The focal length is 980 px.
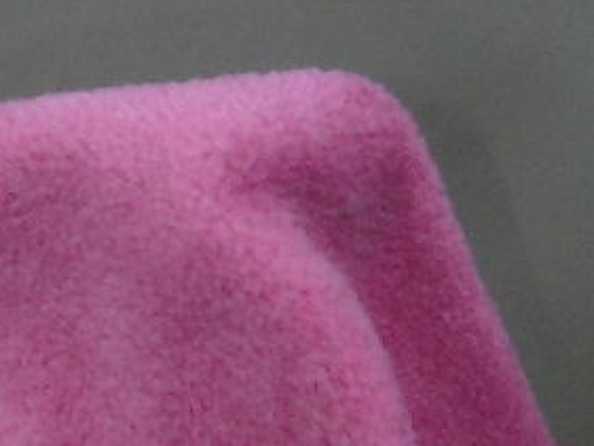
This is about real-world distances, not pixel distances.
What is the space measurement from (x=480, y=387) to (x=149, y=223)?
0.224 ft

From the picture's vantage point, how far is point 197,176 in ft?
0.54

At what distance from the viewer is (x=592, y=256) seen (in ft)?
0.63

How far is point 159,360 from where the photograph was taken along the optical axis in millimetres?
169

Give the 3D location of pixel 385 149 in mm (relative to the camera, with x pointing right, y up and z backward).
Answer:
(15, 13, -177)

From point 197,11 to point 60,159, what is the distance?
0.128 feet

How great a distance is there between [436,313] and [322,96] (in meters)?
0.04

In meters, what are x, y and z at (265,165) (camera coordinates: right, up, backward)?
(-0.006, 0.010, -0.169)

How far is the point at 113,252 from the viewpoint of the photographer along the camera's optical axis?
0.547ft

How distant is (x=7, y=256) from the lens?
167mm

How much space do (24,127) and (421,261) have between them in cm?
7.5

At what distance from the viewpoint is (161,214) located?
0.16 m

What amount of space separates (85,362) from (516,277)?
3.25 inches

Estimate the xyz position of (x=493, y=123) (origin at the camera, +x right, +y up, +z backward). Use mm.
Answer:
(36, 18, -188)

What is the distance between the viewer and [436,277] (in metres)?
0.18

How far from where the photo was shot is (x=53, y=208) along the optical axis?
0.541 feet

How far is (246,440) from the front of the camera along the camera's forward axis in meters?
0.17

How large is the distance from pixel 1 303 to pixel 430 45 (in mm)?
91
